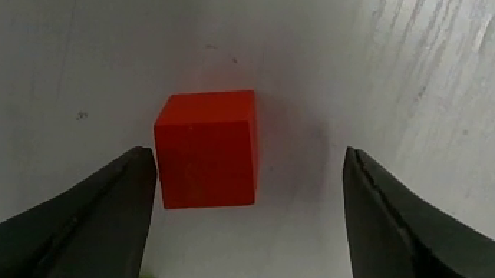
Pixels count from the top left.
Prompt: Give your best guess for how wide the orange-red cube is. In mm, please.
Response: approx. 26 mm

Prompt: Where along the depth axis is the orange-red cube, counting from the camera? In mm, please.
Response: approx. 145 mm

